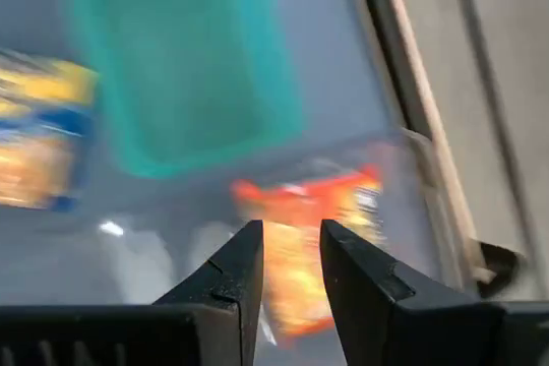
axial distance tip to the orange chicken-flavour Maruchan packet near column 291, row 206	0.134m
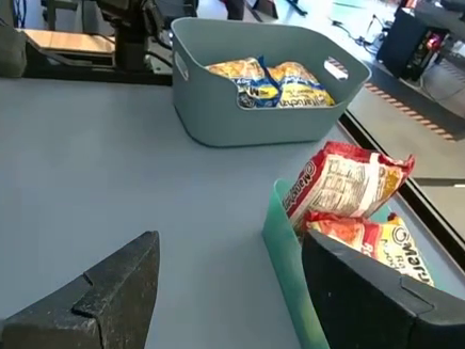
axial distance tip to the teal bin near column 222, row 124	0.378m
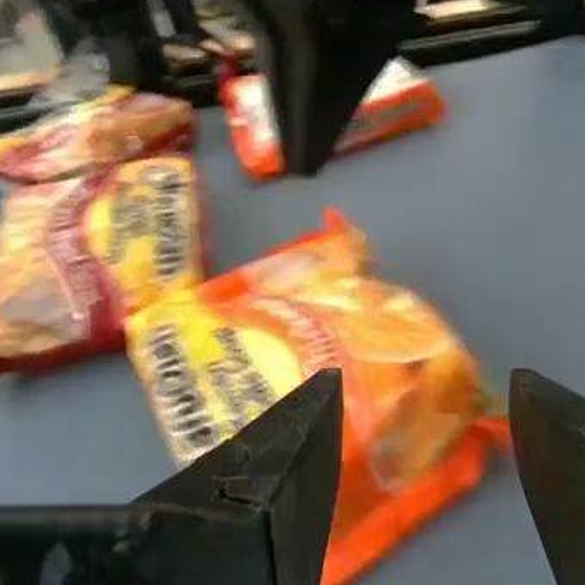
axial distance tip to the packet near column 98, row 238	0.162m
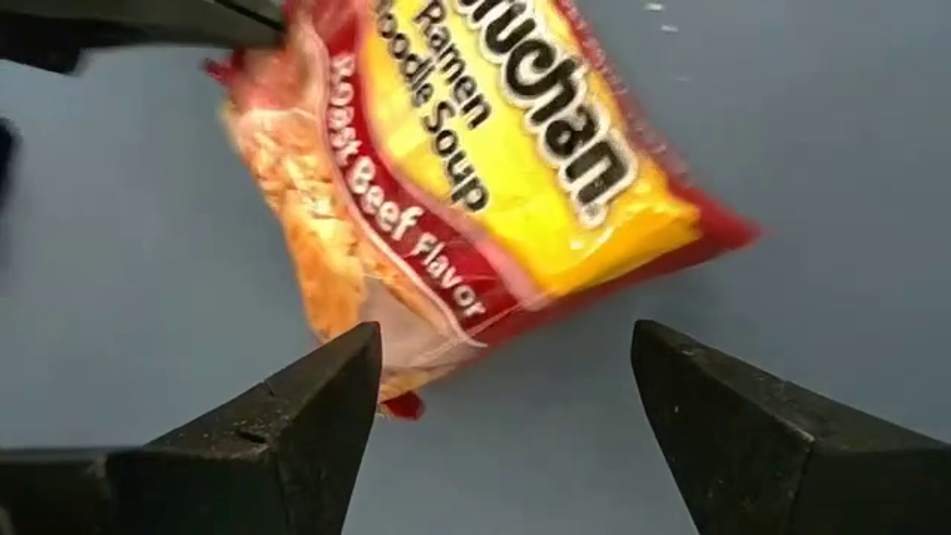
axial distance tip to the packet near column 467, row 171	0.014m
